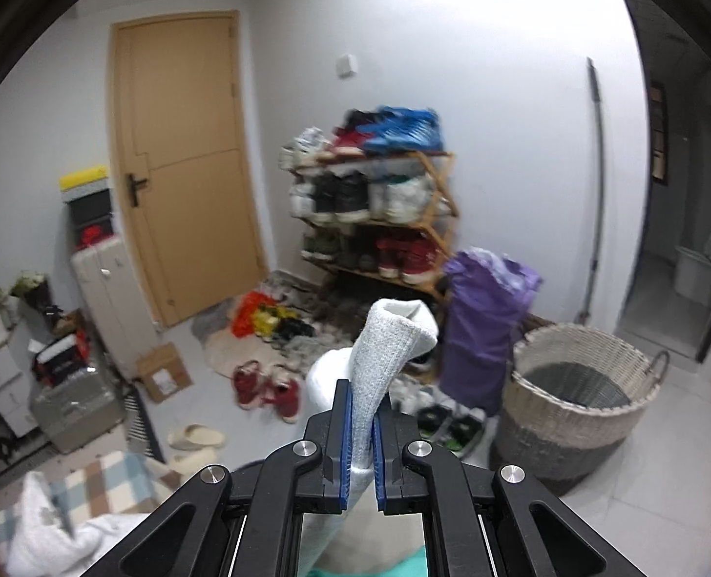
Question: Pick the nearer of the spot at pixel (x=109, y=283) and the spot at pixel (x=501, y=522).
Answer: the spot at pixel (x=501, y=522)

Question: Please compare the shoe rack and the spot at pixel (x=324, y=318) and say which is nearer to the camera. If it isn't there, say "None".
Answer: the shoe rack

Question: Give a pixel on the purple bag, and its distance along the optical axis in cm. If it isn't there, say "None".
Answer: (x=485, y=323), 86.4 cm

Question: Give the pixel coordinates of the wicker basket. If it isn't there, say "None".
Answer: (x=578, y=396)

